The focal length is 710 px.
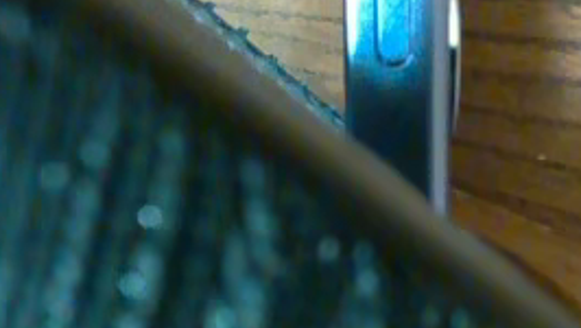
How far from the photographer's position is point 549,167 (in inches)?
4.19

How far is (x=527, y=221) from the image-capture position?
109 mm

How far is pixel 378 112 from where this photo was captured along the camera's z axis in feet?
0.271

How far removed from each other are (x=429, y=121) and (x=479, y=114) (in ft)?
0.120

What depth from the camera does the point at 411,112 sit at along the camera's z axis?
8.2 centimetres

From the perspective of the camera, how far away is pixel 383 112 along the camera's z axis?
83mm

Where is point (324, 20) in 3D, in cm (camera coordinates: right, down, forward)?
(0.7, -2.8, 14.0)

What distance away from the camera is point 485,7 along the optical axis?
0.114 metres

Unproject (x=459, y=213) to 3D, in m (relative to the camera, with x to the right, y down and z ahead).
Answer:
(0.029, 0.008, 0.119)

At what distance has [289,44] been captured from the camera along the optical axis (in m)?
0.148

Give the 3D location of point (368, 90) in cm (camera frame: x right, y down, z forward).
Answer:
(0.9, -0.8, 8.3)

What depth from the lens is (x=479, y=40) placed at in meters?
0.115

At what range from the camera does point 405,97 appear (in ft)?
0.270
